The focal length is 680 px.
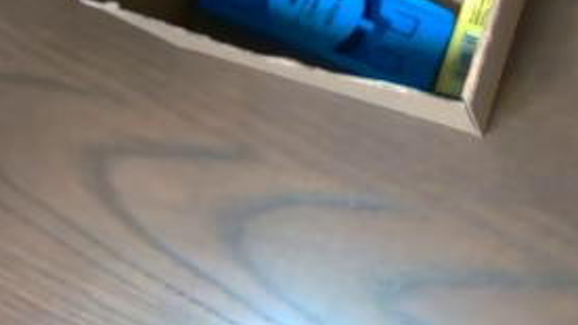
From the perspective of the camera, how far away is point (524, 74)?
0.361 meters

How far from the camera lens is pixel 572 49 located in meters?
0.353

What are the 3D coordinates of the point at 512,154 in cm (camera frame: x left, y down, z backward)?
(-12.2, -0.4, -35.9)

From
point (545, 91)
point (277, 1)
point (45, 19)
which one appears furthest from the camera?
point (45, 19)

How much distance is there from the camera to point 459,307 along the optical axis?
1.182ft

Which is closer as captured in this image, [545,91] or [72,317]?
[545,91]

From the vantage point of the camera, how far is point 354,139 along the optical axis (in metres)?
0.388

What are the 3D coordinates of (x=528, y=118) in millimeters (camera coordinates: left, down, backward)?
(-132, -24, -358)

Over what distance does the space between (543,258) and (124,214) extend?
0.801 ft

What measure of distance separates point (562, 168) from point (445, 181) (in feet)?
0.212

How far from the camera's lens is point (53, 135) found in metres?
0.451

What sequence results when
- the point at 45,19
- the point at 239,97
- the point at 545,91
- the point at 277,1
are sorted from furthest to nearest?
the point at 45,19, the point at 239,97, the point at 277,1, the point at 545,91

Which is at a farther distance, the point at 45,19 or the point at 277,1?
the point at 45,19

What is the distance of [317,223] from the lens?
0.391 metres

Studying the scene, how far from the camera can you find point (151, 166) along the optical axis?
1.402ft

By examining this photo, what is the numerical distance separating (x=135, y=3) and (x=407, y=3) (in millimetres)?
143

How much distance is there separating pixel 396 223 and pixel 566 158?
3.94 inches

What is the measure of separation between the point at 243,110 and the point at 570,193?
0.193 m

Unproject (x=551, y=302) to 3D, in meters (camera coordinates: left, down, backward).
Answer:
(-0.139, 0.075, -0.345)

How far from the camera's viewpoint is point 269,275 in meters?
0.397

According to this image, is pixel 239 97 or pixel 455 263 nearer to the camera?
pixel 455 263

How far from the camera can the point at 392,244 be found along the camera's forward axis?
37.6 centimetres
